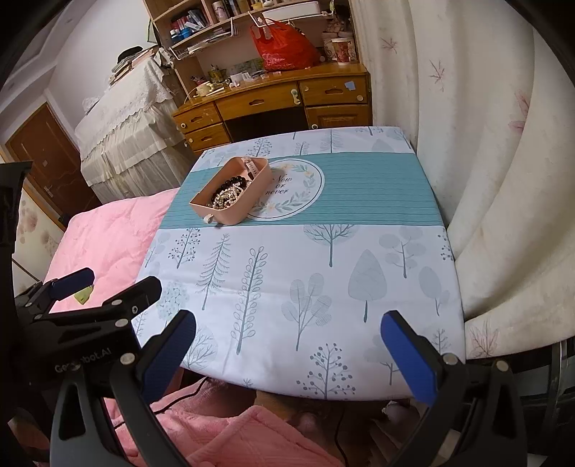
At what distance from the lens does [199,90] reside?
1037 millimetres

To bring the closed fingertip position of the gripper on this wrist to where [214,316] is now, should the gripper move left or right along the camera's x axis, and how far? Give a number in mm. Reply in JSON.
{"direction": "left", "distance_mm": 127}

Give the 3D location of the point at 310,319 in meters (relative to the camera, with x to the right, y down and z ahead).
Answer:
(0.031, 0.104, 0.305)

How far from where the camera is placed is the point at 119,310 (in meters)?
0.090

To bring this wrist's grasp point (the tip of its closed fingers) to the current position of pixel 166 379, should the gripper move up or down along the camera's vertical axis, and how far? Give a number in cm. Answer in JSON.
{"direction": "down", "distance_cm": 2.1}

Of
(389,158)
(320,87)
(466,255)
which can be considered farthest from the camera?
(320,87)

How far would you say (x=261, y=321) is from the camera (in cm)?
32.2

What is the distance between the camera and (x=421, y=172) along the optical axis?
407 mm

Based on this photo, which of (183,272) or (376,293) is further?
(183,272)

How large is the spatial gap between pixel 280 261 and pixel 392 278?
0.186 m

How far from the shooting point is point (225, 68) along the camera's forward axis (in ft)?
3.929

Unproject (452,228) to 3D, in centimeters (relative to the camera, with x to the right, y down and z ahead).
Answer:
(28.1, -3.2, 30.0)

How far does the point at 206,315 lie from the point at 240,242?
0.152 metres

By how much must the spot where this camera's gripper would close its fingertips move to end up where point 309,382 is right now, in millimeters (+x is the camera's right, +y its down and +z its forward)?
(28, 145, 126)

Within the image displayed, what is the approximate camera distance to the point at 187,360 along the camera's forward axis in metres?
0.306

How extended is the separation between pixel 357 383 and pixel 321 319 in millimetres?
107

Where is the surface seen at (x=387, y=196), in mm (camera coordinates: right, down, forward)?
(193, -99, 393)

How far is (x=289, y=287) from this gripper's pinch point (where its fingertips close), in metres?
0.214

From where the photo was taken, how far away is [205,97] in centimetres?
104.7

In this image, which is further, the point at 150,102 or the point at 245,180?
the point at 150,102

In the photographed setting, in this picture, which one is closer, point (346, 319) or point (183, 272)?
point (346, 319)

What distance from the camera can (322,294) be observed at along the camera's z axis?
0.322 metres

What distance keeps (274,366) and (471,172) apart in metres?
0.406

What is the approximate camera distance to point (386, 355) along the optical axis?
0.249 metres

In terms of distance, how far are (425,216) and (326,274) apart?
21.8 cm

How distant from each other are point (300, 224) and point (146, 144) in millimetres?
1441

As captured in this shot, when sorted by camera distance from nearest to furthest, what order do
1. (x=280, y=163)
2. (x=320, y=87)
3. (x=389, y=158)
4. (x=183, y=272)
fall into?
(x=183, y=272), (x=389, y=158), (x=280, y=163), (x=320, y=87)
